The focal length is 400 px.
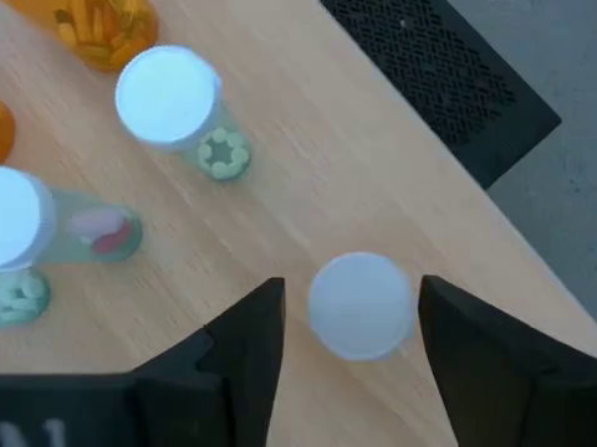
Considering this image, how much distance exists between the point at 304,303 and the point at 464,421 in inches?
3.31

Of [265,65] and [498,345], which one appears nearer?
[498,345]

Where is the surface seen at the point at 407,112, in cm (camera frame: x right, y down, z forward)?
(4.4, -4.4, 15.9)

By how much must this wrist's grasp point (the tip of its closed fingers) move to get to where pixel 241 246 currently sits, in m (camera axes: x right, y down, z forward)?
(-0.038, -0.010, 0.052)

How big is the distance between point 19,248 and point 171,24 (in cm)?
11.5

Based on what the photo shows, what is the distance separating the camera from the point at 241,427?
6.7cm

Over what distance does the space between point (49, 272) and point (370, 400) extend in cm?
13.6

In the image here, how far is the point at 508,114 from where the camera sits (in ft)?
2.299

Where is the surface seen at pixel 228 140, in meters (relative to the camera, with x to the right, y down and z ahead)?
(-0.027, -0.032, 0.157)

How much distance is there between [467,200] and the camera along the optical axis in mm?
154

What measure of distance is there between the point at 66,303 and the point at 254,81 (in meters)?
0.117

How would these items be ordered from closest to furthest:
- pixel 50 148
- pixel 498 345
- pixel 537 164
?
pixel 498 345
pixel 50 148
pixel 537 164

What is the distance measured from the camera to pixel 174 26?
6.73 inches

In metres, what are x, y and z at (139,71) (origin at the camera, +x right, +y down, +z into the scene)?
(-0.041, -0.039, 0.105)

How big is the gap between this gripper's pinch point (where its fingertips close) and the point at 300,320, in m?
0.053

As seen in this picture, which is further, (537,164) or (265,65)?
(537,164)

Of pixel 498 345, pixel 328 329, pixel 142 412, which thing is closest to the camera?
pixel 142 412

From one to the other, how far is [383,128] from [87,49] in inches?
4.79

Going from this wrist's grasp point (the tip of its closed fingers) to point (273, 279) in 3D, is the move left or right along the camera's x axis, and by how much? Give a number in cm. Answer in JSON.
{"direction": "left", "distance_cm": 2.2}

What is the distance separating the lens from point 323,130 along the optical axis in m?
0.162

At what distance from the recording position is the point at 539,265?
0.493 ft

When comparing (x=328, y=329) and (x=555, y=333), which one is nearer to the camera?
(x=328, y=329)

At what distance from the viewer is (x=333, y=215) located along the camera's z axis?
158 mm

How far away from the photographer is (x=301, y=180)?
161 millimetres

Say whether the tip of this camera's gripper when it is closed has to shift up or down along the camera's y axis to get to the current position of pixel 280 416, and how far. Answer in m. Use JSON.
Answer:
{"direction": "down", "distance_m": 0.055}

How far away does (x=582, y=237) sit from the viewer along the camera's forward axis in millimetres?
852
